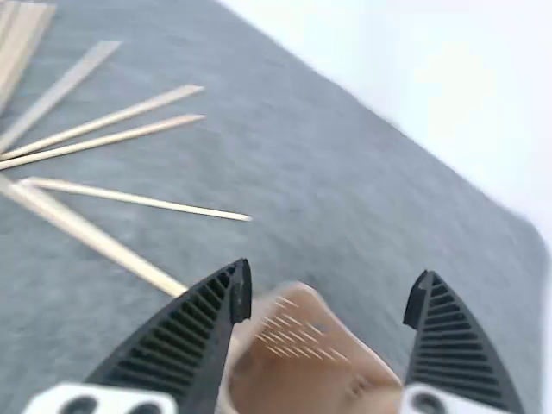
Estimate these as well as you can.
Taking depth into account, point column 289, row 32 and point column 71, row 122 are 27.6 cm apart.
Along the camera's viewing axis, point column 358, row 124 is 50.5 cm out.
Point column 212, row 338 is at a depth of 9.8 cm.
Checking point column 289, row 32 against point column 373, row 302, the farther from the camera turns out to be point column 289, row 32.
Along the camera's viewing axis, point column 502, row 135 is 48.2 cm out.
